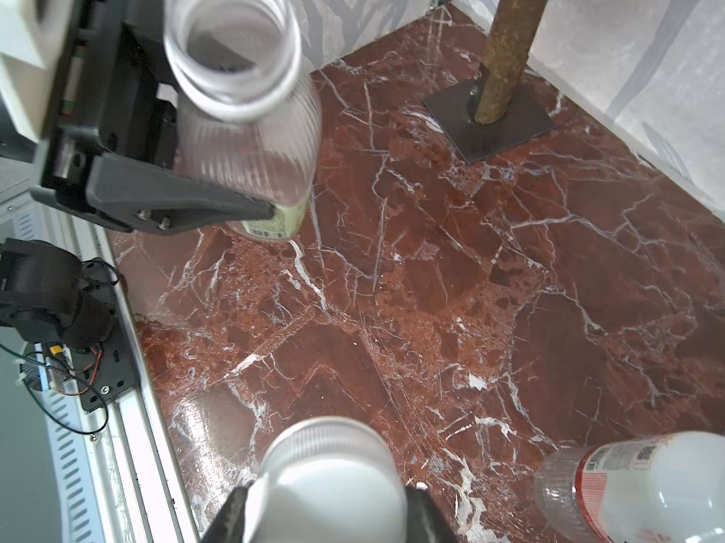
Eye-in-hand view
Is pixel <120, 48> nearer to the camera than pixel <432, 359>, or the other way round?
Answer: pixel <120, 48>
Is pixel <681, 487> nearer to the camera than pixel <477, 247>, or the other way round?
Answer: pixel <681, 487>
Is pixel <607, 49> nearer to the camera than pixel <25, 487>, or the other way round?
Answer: pixel <25, 487>
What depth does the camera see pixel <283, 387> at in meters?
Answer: 0.420 meters
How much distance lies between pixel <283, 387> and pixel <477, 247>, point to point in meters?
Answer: 0.296 meters
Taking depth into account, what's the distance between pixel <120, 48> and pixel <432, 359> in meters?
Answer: 0.382 meters
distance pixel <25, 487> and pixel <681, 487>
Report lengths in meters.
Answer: 0.594 meters
